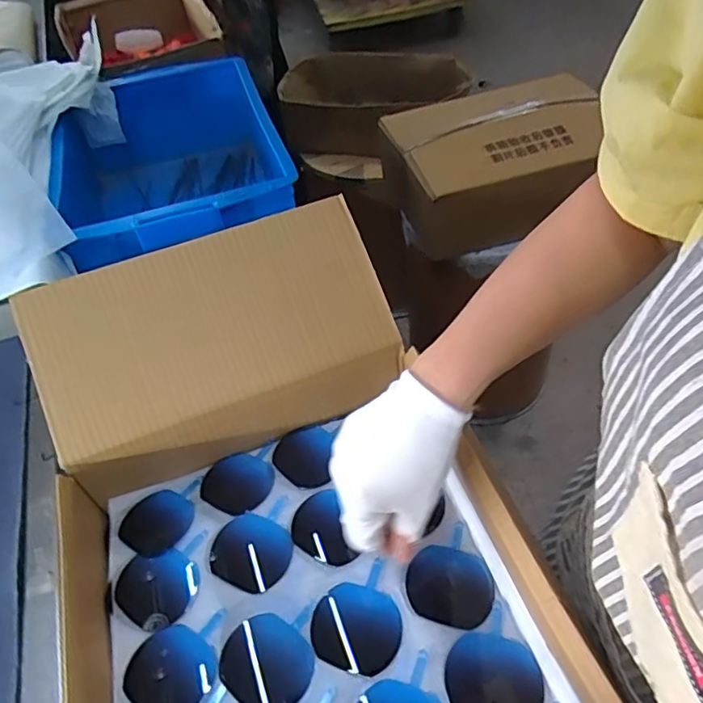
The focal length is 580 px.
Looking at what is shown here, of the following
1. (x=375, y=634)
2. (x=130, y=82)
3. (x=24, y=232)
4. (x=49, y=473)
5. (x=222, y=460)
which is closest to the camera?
(x=375, y=634)

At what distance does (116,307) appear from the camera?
481 millimetres

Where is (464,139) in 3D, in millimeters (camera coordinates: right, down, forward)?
(205, -386, 1051)

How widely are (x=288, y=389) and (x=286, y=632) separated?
0.186 meters

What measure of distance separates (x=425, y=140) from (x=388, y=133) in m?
0.076

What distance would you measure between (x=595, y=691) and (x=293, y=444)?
0.293 meters

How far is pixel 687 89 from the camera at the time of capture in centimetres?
25.3

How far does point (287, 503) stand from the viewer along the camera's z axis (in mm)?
474

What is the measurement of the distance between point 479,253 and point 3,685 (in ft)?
3.106

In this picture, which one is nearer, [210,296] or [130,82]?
[210,296]

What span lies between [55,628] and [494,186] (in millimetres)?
870

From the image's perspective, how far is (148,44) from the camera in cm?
130.7

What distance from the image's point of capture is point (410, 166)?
104.0cm

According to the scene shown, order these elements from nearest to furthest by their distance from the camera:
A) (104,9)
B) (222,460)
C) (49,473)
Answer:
1. (49,473)
2. (222,460)
3. (104,9)

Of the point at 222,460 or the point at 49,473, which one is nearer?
the point at 49,473

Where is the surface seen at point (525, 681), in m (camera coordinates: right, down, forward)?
(0.133, 0.252, 0.441)

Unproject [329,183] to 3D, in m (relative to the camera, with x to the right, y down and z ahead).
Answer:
(-0.060, -0.451, 1.552)

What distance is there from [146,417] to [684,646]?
15.08 inches

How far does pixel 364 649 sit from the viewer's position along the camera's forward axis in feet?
1.317

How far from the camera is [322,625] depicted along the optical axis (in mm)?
414

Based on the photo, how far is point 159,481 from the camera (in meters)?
0.508

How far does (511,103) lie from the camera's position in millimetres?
1099

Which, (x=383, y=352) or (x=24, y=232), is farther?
(x=24, y=232)
